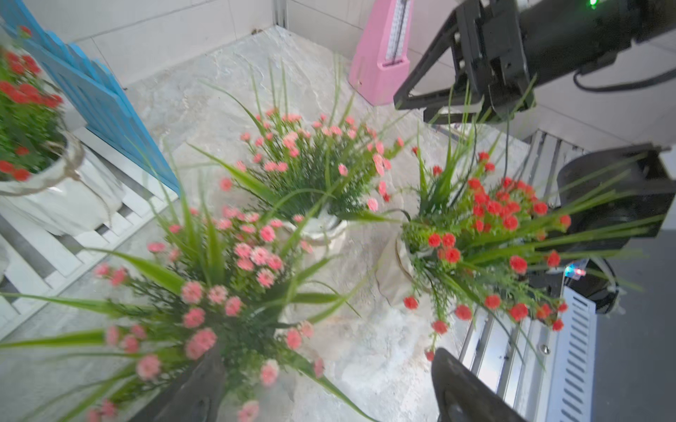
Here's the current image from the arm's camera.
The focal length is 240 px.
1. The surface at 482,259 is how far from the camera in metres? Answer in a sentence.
The depth is 0.175 m.
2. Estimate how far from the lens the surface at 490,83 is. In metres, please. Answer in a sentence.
The depth is 0.196 m.
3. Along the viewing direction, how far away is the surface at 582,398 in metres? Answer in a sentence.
The surface at 582,398 sits about 0.252 m away.
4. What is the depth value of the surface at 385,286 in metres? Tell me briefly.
0.288 m, roughly.
